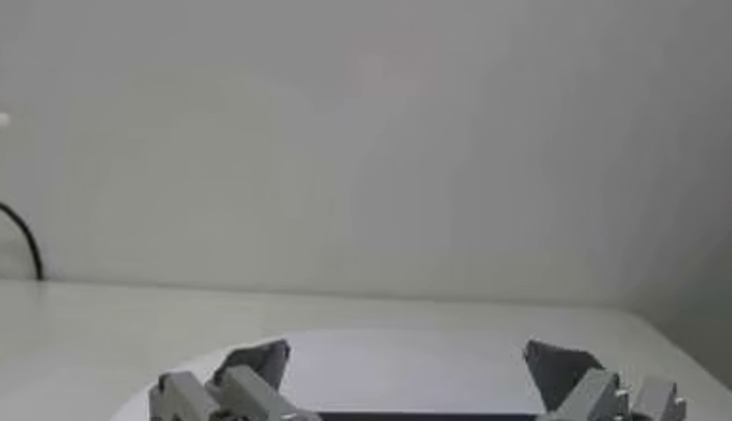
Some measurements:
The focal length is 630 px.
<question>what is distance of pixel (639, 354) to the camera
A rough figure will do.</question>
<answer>About 55 centimeters.</answer>
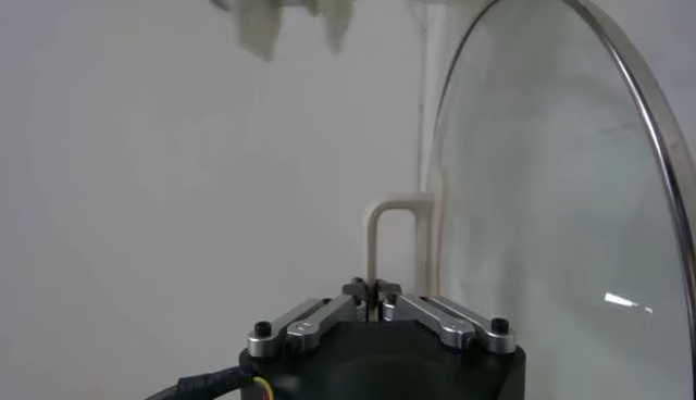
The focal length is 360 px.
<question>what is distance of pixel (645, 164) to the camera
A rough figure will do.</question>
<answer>About 14 centimeters.</answer>
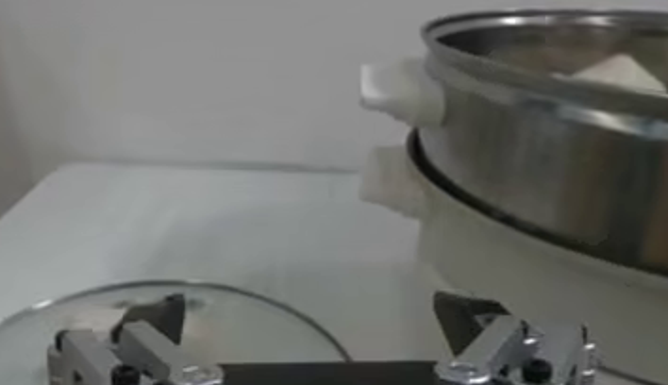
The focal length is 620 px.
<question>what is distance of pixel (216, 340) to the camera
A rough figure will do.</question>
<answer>About 44 centimeters.</answer>
